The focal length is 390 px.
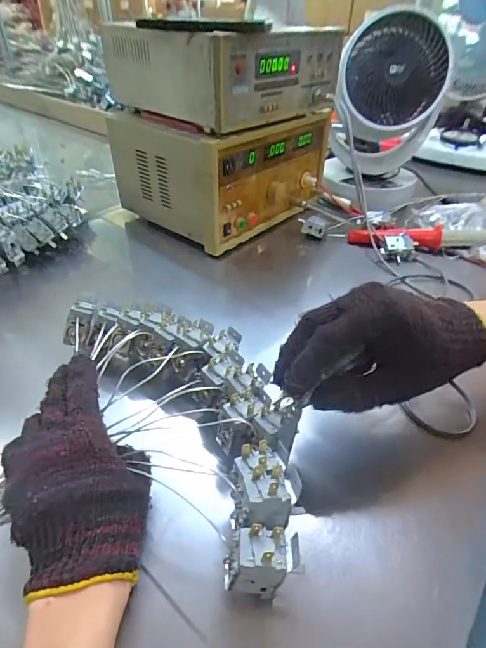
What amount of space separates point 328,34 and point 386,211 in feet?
0.99

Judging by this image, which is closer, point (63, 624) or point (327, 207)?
point (63, 624)

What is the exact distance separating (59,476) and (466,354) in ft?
1.00

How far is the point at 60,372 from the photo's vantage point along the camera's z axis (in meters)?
0.34

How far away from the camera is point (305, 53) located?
1.898ft

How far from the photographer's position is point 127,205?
0.70 meters

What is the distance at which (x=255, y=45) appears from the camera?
1.596 feet

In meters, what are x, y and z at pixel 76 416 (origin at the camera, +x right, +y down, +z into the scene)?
(-0.122, 0.068, 0.285)

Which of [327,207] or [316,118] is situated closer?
[316,118]

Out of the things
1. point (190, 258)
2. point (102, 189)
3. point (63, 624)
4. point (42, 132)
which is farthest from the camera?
point (42, 132)

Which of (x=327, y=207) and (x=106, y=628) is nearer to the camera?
(x=106, y=628)

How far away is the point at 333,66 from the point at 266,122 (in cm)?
17.1

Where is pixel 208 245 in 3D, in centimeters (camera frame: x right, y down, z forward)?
(-5.6, -12.8, 62.9)

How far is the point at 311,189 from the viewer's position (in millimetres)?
770

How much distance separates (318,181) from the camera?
2.501 ft

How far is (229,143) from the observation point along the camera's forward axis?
1.776 feet

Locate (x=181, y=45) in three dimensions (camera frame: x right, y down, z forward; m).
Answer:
(-0.075, -0.342, 0.477)

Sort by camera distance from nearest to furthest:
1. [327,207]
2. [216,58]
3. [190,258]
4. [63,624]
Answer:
[63,624] < [216,58] < [190,258] < [327,207]

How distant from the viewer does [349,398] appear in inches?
11.43

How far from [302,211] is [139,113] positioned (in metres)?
0.34

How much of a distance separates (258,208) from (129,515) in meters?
0.52

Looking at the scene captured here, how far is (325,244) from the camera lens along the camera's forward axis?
688 millimetres

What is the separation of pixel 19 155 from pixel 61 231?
0.737ft
